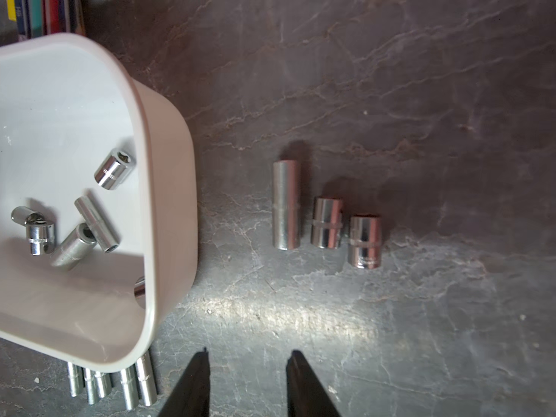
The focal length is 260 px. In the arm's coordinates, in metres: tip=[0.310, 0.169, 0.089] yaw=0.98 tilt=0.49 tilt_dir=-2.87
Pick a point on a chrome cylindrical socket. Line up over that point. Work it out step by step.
Chrome cylindrical socket: pixel (366, 231)
Where the gripper would land: (290, 289)
Offset right in the picture ≈ 0.041 m
Offset up in the picture ≈ 0.042 m
Picture right, in the arm's axes = (cos(yaw), sin(yaw)) = (cos(0.98), sin(0.98)) = (0.557, 0.830)
Picture up, in the arm's axes = (-sin(yaw), cos(yaw)) = (-0.830, 0.557)
Move = offset right · picture right + offset up · picture up = 0.041 · (0.557, 0.830) + 0.042 · (-0.830, 0.557) = (-0.012, 0.057) m
New position = tip + move = (0.310, 0.169) + (-0.012, 0.057) = (0.298, 0.226) m
Distance to move = √((-0.012)² + 0.057²) = 0.058 m
Lined up to begin with (within 0.02 m)? 0.058 ≥ 0.02, so no
